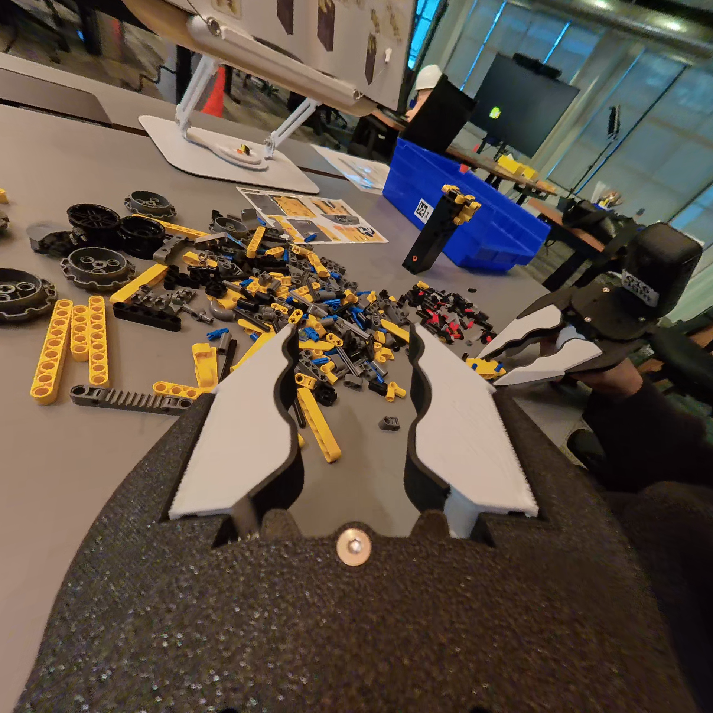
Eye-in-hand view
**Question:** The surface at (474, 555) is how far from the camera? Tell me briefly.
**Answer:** 51 mm from the camera.

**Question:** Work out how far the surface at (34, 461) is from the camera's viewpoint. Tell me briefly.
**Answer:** It's 133 mm away.

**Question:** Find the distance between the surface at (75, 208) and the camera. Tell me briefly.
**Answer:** 218 mm from the camera.

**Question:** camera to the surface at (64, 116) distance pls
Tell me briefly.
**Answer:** Maybe 348 mm.

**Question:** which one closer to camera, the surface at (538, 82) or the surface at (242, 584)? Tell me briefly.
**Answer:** Going with the surface at (242, 584).

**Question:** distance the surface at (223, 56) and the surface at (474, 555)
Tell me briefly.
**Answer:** ~442 mm

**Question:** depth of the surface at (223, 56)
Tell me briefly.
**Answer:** 298 mm or so.

